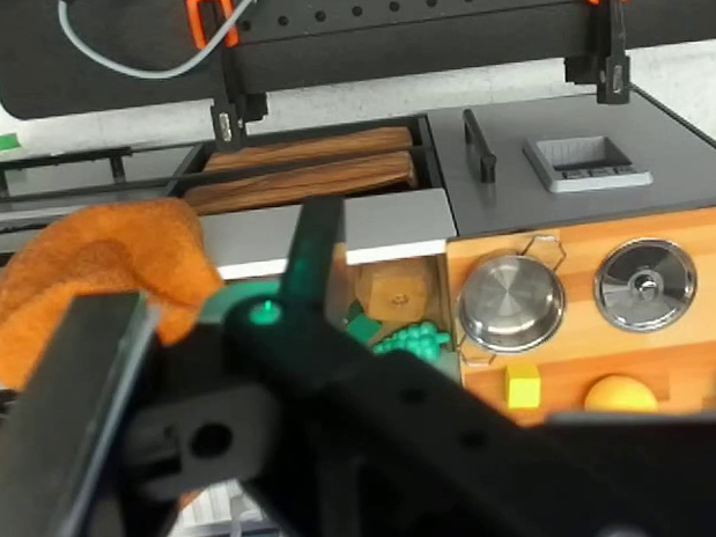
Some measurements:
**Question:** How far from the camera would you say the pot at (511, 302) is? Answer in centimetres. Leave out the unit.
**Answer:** 79.3

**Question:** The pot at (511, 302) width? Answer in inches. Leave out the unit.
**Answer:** 3.9

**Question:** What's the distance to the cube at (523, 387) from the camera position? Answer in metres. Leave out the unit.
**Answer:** 0.803

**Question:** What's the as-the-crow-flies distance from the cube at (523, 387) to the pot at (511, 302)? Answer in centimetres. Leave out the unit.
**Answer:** 8.3

